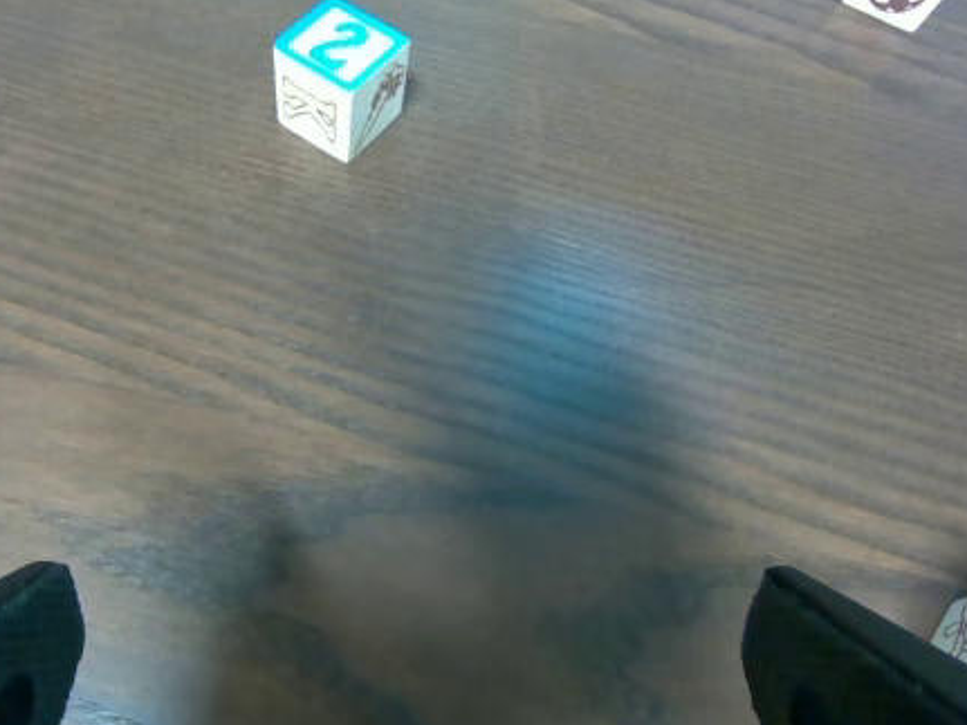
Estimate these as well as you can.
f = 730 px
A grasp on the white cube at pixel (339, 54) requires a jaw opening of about 4.3cm.
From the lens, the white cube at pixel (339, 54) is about 20.6cm away.
